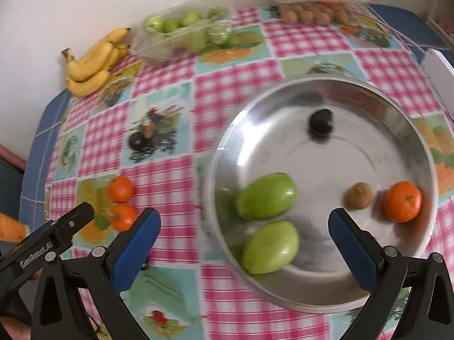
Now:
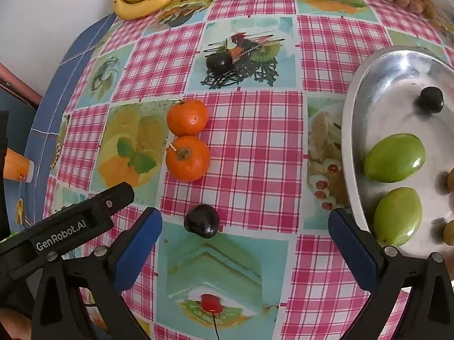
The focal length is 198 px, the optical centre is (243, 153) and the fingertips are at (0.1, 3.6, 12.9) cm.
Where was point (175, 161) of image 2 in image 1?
[114, 221]
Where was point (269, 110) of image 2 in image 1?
[171, 174]
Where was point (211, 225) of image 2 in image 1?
[145, 262]
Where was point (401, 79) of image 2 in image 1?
[286, 112]
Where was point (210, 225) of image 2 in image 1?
[144, 261]
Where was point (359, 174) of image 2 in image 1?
[232, 216]
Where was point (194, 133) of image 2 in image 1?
[124, 201]
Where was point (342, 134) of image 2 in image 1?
[205, 190]
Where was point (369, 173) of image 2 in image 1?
[241, 214]
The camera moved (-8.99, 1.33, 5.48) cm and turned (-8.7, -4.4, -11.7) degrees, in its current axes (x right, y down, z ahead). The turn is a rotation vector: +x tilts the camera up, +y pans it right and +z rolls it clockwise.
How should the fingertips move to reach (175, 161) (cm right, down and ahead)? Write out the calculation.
Match in image 1: (114, 221)
Lens distortion: too large to triangulate
Estimated depth: about 14.0 cm
Right of the camera: about -5.0 cm
Down from the camera: about 0.6 cm
From the fingertips = (right, down, depth) - fingertips = (-5.0, 0.6, 14.0) - (0.1, 3.6, 12.9) = (-5.1, -3.0, 1.1) cm
Between the fingers? no
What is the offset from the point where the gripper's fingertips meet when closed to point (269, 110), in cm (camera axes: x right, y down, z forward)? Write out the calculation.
Match in image 1: (171, 174)
Lens distortion: too large to triangulate
Estimated depth: about 16.9 cm
Right of the camera = (x - centre x) * depth / focal length = (269 - 243) * 16.9 / 198 = 2.2 cm
Down from the camera = (y - centre y) * depth / focal length = (110 - 153) * 16.9 / 198 = -3.7 cm
From the fingertips = (right, down, depth) - fingertips = (2.2, -3.7, 16.9) - (0.1, 3.6, 12.9) = (2.1, -7.3, 4.0) cm
Between the fingers? no
